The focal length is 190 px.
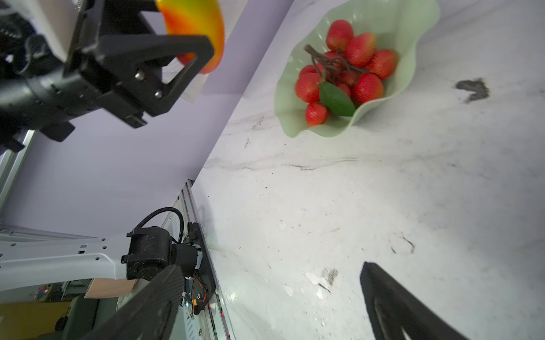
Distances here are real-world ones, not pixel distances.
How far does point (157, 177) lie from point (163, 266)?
358 mm

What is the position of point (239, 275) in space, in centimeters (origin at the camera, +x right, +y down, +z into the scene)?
(-5.4, 18.8, 34.6)

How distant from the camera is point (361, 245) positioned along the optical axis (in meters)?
0.22

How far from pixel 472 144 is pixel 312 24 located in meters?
0.42

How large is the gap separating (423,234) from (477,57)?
0.620ft

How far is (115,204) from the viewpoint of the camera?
623 mm

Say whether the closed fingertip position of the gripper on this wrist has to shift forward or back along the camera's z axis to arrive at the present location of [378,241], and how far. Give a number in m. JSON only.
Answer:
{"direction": "forward", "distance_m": 0.118}

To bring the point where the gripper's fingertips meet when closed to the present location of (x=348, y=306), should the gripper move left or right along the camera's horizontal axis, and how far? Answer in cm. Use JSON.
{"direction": "right", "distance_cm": 8.9}

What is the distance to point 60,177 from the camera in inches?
20.90

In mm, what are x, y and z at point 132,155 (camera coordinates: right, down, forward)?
(-419, -26, 588)

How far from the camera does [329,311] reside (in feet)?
0.73

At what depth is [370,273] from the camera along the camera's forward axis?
86 millimetres

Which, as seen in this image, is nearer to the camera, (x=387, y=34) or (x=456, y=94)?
(x=456, y=94)

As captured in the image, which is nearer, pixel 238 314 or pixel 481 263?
pixel 481 263

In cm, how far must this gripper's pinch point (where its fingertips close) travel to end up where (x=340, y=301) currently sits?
17.8

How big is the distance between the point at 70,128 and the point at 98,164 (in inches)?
17.78

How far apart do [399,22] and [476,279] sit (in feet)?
0.90

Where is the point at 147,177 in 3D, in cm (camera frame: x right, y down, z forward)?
(-40.1, 4.1, 63.4)

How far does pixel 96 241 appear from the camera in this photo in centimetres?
34.2

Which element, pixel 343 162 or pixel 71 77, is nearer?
pixel 71 77

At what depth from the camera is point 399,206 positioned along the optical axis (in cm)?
21.0

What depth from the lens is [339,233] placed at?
24.5 cm

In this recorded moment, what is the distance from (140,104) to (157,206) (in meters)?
0.61

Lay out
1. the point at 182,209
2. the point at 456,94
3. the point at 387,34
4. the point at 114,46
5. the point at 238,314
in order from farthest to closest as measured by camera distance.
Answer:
1. the point at 182,209
2. the point at 238,314
3. the point at 387,34
4. the point at 456,94
5. the point at 114,46

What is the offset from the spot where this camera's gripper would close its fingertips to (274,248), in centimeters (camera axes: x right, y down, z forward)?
(1.1, 7.8, 21.5)

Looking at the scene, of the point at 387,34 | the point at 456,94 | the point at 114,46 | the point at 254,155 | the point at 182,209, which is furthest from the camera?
the point at 182,209

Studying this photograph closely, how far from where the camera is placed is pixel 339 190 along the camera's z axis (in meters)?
0.27
